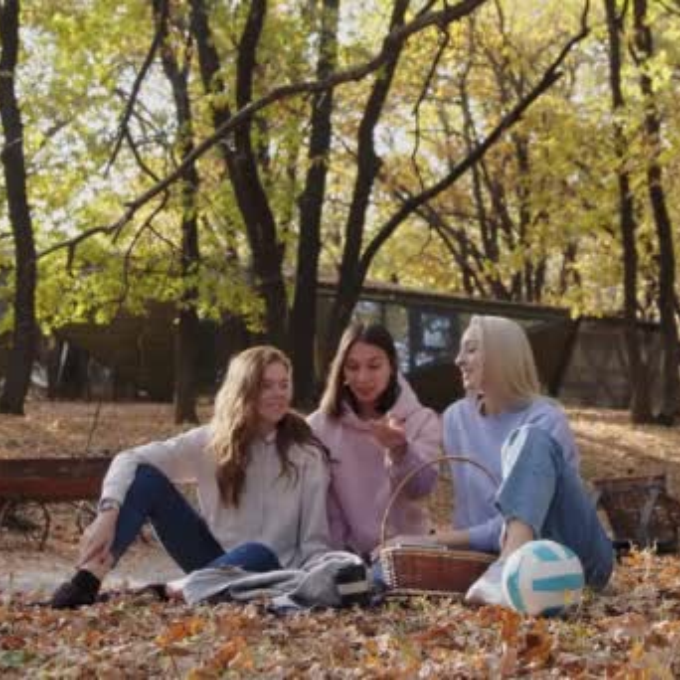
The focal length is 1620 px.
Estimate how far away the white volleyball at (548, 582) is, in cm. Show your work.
Edges: (500, 578), (584, 577)
True size ≈ 28.3 cm
Size in pixels = √((584 - 500)² + (578 - 577)²) = 84 px
Distance from the camera = focal length × true size / size in pixels = 1620 × 28.3 / 84 = 545.8 cm
